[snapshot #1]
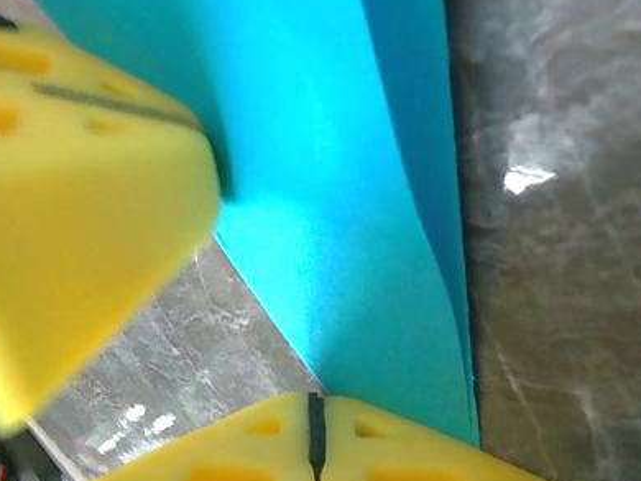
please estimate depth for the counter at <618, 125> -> 1.8 inches
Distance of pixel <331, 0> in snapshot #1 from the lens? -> 2.3 inches
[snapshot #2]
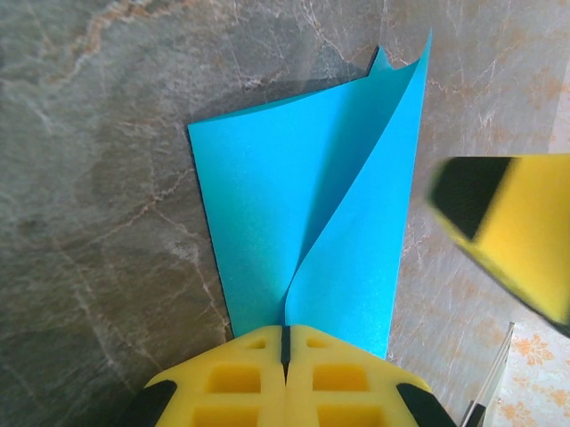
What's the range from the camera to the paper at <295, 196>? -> 3.3 inches
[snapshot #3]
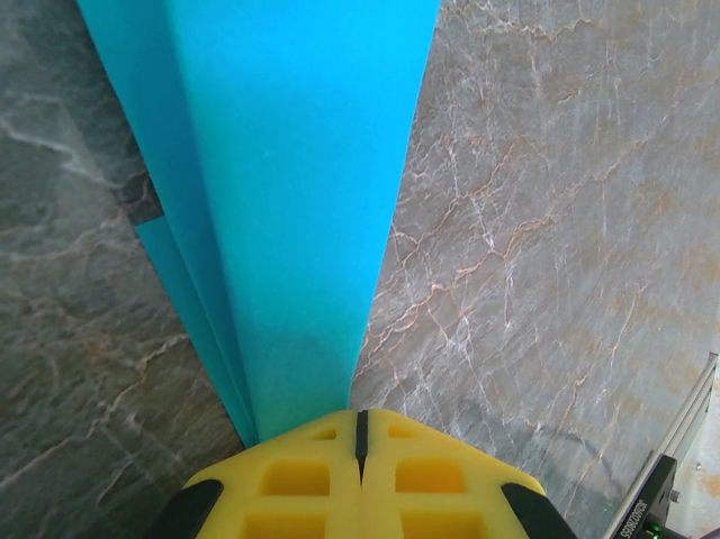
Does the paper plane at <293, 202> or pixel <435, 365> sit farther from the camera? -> Pixel <435, 365>
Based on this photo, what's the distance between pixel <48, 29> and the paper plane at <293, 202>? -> 1.4 inches
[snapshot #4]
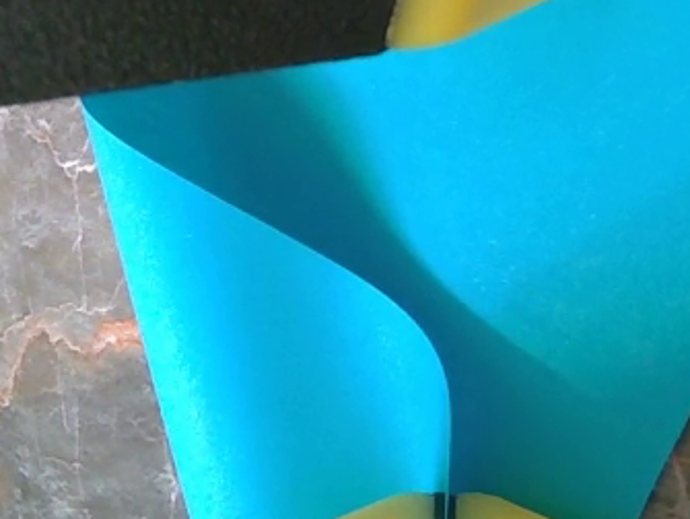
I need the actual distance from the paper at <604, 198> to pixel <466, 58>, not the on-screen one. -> 0.9 inches
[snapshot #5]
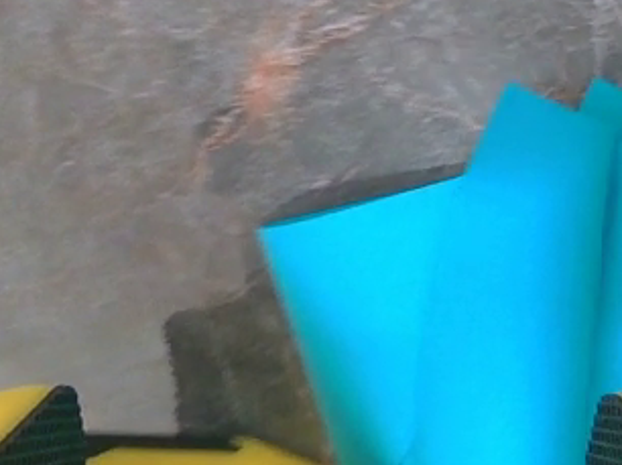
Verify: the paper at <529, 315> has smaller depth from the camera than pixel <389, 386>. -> Yes
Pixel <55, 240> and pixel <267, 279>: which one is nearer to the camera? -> Pixel <267, 279>
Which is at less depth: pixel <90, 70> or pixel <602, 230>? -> Pixel <602, 230>
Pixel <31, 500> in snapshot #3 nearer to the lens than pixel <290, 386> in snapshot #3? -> Yes
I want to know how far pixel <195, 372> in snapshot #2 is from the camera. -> 2.6 inches
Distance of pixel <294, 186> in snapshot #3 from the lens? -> 2.6 inches
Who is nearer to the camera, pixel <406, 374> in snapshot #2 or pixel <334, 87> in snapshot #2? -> Pixel <406, 374> in snapshot #2
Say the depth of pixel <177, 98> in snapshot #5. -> 6.3 inches
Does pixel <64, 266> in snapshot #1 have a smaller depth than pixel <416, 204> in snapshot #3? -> Yes
